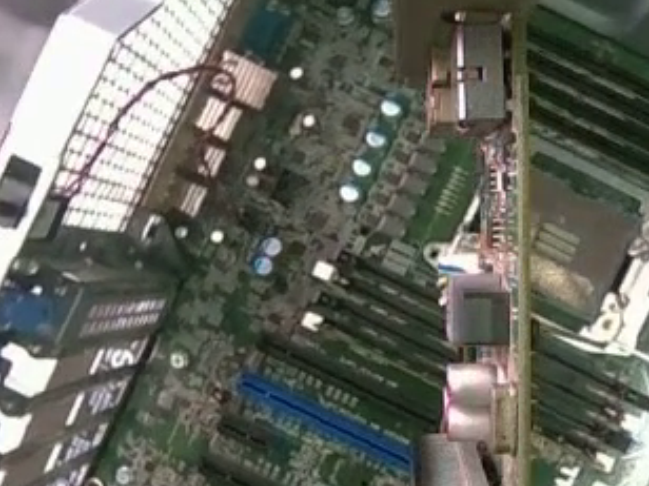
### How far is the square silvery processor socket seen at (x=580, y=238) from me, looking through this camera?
From the lens, the square silvery processor socket seen at (x=580, y=238) is about 36 centimeters away.

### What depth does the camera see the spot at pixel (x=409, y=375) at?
Along the camera's viewing axis, the spot at pixel (x=409, y=375) is 36 centimeters out.

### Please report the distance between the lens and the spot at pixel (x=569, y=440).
The depth of the spot at pixel (x=569, y=440) is 35 centimeters.

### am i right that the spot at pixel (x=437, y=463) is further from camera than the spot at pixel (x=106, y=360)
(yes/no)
No.

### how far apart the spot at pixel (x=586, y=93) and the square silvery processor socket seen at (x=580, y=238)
The straight-line distance between the spot at pixel (x=586, y=93) and the square silvery processor socket seen at (x=580, y=238) is 6 centimeters.

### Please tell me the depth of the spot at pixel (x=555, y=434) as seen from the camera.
The spot at pixel (x=555, y=434) lies at roughly 35 centimeters from the camera.

